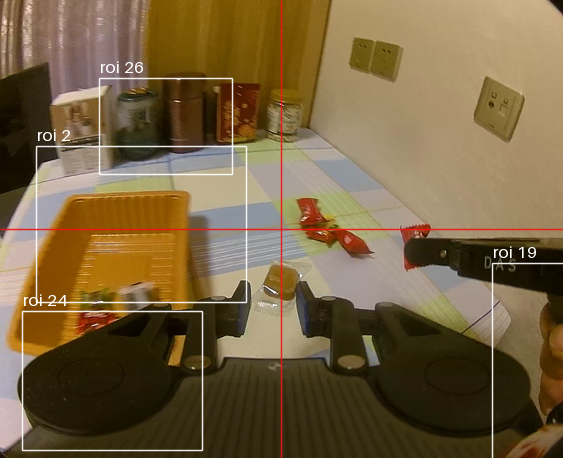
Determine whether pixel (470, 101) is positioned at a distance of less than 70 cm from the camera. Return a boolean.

True

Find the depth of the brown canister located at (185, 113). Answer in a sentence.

The z-distance from the camera to the brown canister located at (185, 113) is 55.8 cm.

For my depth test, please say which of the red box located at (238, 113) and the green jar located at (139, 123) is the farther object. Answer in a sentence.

Between the green jar located at (139, 123) and the red box located at (238, 113), the one that lies farther from the camera is the red box.

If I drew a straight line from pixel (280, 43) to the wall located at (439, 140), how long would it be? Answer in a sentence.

The wall located at (439, 140) lies at a distance from pixel (280, 43) of about 50.1 cm.

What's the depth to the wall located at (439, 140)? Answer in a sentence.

The distance from the camera to the wall located at (439, 140) is 42.6 cm.

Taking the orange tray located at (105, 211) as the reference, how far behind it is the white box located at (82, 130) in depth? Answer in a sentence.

With the orange tray located at (105, 211) set to zero depth, the white box located at (82, 130) sits at 8.3 cm.

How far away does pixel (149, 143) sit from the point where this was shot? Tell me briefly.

The camera sees pixel (149, 143) at a depth of 55.4 cm.

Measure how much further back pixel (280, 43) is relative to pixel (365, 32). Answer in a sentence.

Pixel (280, 43) sits deeper in the scene than pixel (365, 32), by 10.8 cm.

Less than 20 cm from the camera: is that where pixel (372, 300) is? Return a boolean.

False

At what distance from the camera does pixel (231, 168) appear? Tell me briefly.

In camera coordinates, pixel (231, 168) has a depth of 57.5 cm.

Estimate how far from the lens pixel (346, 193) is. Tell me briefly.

The distance between the lens and pixel (346, 193) is 54.6 cm.

